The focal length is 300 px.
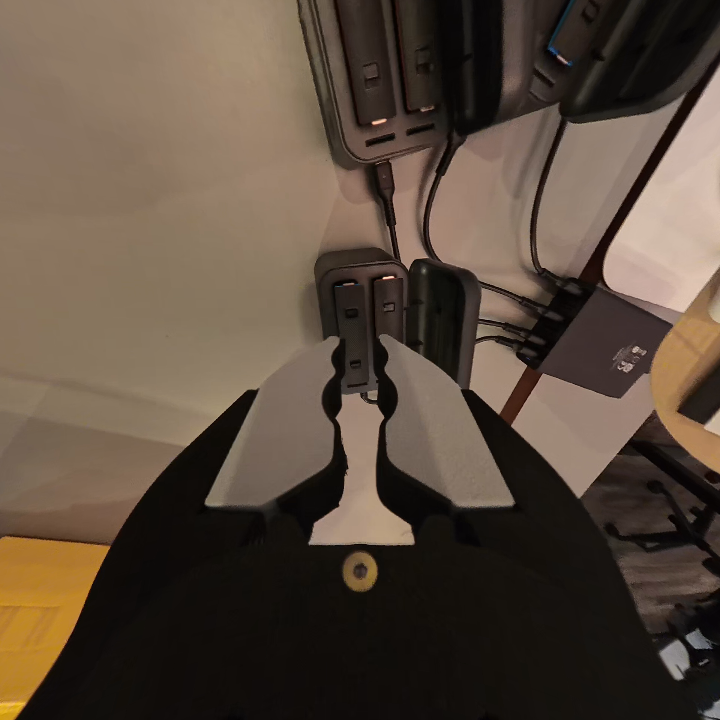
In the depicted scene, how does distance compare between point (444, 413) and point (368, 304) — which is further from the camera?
point (368, 304)

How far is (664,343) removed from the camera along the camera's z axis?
0.152 metres

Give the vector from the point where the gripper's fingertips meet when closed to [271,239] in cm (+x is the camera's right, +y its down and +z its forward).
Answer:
(-5.3, -6.3, 3.6)

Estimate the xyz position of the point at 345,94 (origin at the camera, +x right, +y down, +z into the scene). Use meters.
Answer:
(-0.005, -0.101, 0.115)

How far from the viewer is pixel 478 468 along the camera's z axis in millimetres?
71

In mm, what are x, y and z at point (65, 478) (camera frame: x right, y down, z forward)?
(-228, 92, 234)

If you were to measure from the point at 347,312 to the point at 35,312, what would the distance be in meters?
0.185

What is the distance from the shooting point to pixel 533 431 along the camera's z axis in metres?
0.299

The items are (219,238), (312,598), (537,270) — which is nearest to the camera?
(312,598)

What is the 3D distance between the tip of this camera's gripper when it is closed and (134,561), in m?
0.108

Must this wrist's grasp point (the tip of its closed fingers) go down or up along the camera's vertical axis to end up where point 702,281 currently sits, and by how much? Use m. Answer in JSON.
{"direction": "up", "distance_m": 0.054}

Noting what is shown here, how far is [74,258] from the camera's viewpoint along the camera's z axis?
0.550ft

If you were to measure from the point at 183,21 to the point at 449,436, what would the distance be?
203 mm

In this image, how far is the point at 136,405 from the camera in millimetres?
216

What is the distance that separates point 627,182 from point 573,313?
0.089 m

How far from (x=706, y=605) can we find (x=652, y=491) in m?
2.415

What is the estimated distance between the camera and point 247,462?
72mm

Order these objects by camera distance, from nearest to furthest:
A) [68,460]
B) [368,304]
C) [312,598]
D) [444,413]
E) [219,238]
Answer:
1. [312,598]
2. [444,413]
3. [368,304]
4. [219,238]
5. [68,460]

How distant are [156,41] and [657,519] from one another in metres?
2.883

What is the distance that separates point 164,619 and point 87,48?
0.214 meters

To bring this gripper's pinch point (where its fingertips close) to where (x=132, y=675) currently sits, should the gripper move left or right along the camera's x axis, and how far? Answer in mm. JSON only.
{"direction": "left", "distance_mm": 30}

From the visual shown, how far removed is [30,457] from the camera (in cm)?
22.0

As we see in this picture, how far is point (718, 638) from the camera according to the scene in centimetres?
136.0

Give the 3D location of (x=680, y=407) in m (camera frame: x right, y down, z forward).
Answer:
(0.156, 0.023, 0.147)

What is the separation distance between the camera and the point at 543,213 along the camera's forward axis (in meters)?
0.199

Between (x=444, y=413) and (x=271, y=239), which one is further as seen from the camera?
(x=271, y=239)

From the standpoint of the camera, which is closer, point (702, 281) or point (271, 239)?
point (271, 239)
